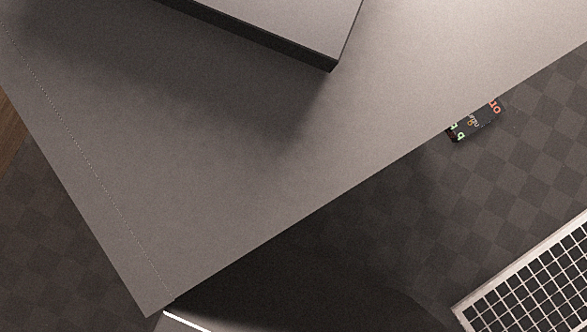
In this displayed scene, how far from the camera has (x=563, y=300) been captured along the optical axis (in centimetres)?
84.6

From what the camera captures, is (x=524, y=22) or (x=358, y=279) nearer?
(x=524, y=22)

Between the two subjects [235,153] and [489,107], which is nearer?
[235,153]

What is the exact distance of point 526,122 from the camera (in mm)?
859

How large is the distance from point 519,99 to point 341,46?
0.690m

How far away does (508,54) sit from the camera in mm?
276

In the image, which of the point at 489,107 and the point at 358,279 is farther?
the point at 489,107

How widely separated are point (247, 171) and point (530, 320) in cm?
70.6

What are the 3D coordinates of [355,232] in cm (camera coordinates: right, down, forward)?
(8.7, 9.2, 84.3)

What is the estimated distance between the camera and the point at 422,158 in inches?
33.43

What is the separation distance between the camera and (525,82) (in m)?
0.859

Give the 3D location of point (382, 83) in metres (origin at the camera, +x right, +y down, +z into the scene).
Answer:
(0.040, -0.038, 0.272)

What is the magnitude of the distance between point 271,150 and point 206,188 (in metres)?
0.033

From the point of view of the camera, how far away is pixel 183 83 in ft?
0.873

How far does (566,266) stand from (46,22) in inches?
31.11

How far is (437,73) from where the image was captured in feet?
0.898

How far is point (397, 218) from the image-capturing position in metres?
0.847
